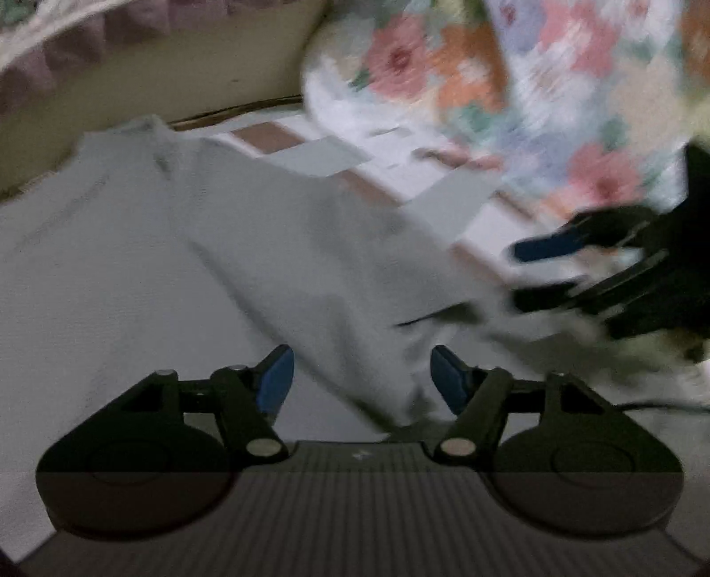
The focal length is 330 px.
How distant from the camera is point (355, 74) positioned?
41.5cm

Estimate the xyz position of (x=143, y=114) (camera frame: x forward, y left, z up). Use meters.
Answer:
(0.254, 0.215, 0.162)

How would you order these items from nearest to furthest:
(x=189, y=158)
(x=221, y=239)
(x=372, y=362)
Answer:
(x=372, y=362) → (x=221, y=239) → (x=189, y=158)

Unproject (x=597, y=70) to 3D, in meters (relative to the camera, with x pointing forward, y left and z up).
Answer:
(0.355, -0.392, 0.336)

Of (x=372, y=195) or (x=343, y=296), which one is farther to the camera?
(x=372, y=195)

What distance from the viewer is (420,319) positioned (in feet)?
0.726

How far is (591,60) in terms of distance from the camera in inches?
13.94

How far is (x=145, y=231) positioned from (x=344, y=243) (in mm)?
151

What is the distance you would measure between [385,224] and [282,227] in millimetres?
92

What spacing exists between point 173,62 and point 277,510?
0.355m

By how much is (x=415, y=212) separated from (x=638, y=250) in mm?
214

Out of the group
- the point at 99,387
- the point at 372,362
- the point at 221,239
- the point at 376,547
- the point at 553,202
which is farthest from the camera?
the point at 553,202

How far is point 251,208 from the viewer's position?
254 mm

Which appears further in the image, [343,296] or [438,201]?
[438,201]

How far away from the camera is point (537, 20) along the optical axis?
14.52 inches

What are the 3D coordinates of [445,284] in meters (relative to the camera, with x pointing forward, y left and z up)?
(0.252, -0.069, -0.007)

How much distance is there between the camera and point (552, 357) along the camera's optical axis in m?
0.239

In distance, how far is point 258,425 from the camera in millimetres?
66

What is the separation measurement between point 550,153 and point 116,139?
1.987 feet

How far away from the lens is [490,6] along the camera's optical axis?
14.79 inches

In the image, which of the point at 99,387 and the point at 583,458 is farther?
the point at 99,387

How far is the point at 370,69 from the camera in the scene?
0.425m

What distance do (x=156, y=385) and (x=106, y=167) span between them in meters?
0.281
